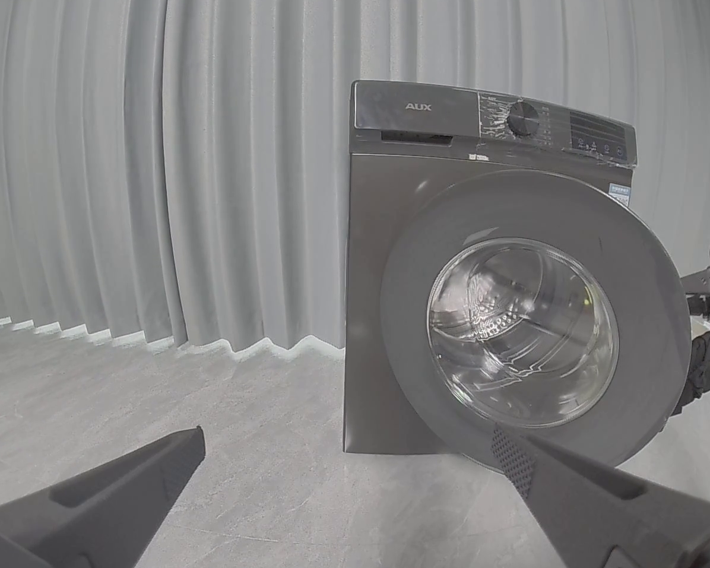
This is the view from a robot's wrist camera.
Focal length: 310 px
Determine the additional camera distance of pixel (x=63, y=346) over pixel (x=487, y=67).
Roughly 0.162 m farther from the camera.
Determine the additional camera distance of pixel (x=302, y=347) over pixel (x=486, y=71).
Roughly 0.344 m farther from the camera.
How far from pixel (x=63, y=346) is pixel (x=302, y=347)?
Roughly 1.115 m in a straight line.
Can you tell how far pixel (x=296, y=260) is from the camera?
Roughly 1.109 m from the viewpoint.
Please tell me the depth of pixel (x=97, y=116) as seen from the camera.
The depth is 0.834 m.
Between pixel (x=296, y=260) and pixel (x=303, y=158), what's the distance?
roughly 0.361 m
